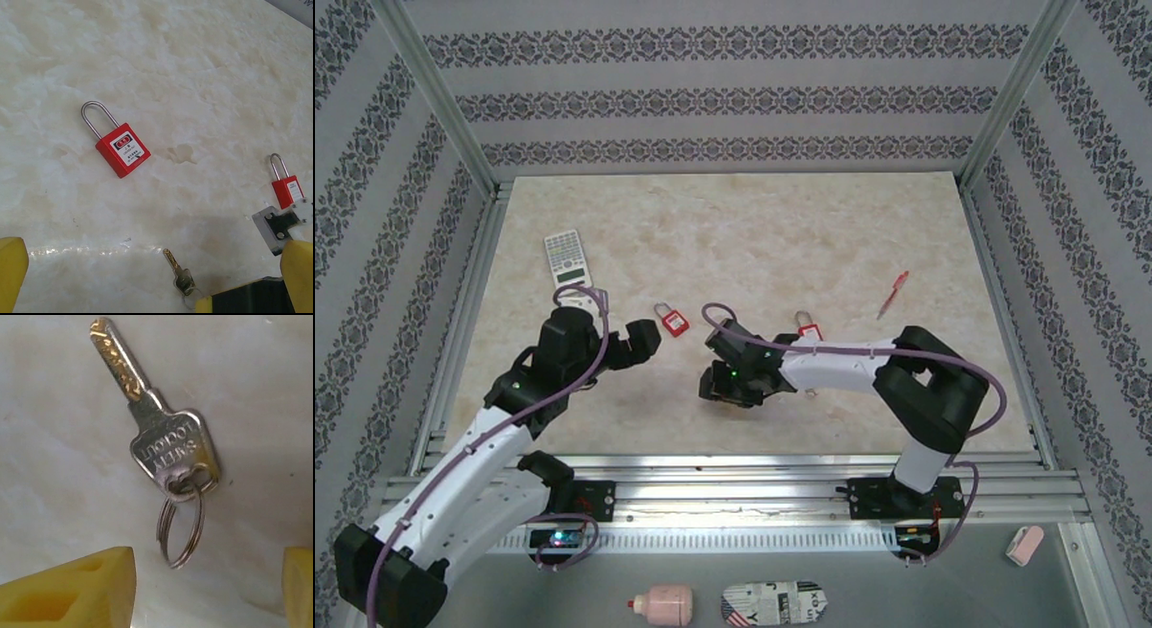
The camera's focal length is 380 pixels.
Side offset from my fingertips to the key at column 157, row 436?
left 1.4 centimetres

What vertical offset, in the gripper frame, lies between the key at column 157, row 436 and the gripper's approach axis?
up 2.5 centimetres

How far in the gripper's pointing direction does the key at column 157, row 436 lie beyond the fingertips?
2.0 centimetres

